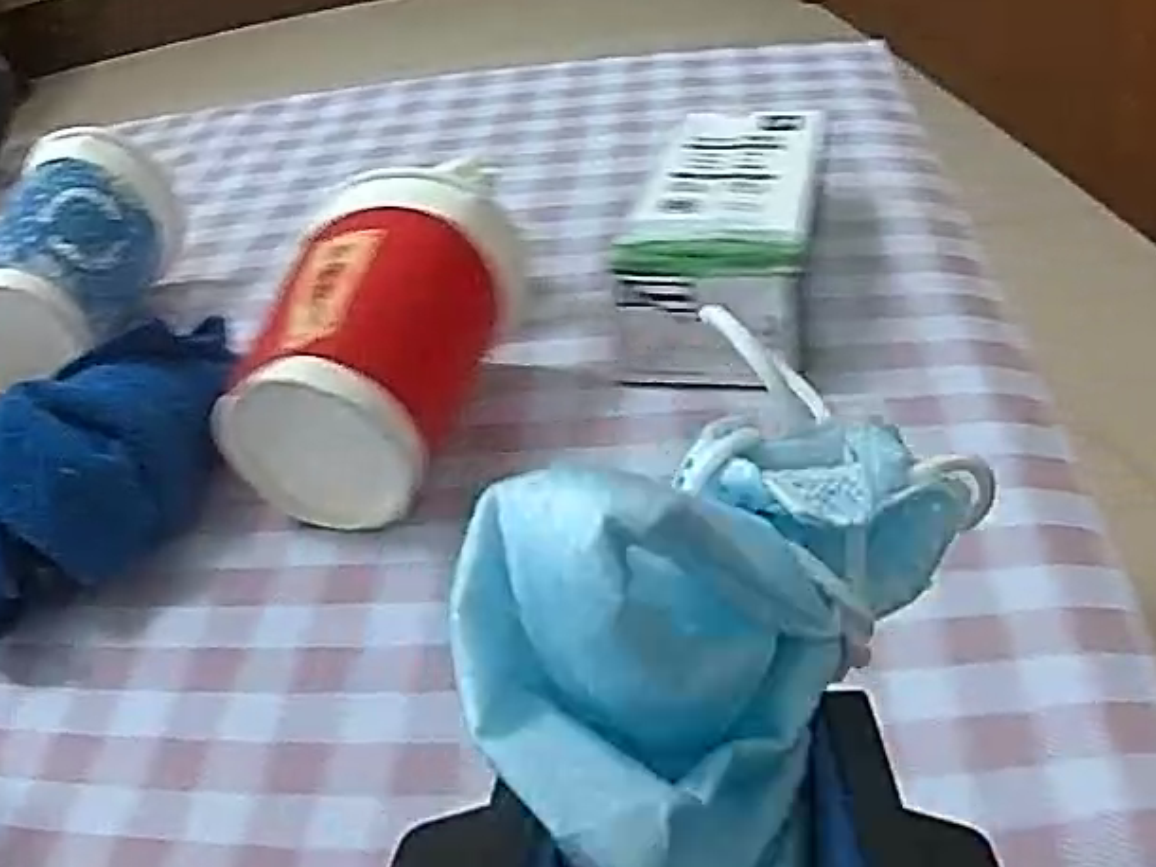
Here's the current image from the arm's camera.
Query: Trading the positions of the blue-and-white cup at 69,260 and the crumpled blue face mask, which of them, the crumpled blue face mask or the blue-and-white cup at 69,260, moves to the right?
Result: The blue-and-white cup
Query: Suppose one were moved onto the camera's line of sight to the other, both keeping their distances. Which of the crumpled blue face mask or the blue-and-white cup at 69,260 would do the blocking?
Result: The crumpled blue face mask
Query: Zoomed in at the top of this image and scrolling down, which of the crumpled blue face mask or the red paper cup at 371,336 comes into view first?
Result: The red paper cup
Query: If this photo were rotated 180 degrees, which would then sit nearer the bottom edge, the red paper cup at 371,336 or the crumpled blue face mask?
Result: The red paper cup
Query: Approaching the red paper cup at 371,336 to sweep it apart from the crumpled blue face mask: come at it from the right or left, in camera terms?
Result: Right
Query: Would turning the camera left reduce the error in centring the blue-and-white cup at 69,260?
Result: Yes
